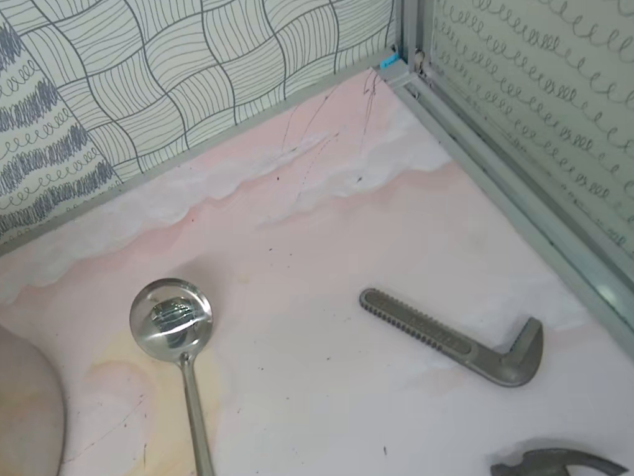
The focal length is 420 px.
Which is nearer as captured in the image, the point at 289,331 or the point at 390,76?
the point at 289,331

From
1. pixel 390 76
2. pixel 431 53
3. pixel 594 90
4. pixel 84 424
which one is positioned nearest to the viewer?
pixel 84 424

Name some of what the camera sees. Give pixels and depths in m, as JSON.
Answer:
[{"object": "hammer", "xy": [556, 474], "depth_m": 0.273}]

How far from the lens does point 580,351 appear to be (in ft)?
1.06

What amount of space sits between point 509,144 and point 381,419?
0.31m

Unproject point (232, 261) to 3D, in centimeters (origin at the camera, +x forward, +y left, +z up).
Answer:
(40.8, 8.6, -2.2)

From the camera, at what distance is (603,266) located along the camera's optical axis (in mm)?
380

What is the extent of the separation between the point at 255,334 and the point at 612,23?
326mm

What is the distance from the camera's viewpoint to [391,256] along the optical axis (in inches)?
15.20

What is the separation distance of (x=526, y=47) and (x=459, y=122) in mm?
86

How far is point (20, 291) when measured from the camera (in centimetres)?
42.7

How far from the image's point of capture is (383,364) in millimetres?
333

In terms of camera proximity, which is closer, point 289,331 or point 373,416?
point 373,416

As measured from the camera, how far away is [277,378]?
0.34 metres

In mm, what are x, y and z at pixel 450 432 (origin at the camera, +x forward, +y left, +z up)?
(302, -88, -125)

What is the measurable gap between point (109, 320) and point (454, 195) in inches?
13.64

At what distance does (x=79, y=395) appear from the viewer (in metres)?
0.34

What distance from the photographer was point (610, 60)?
0.36 meters
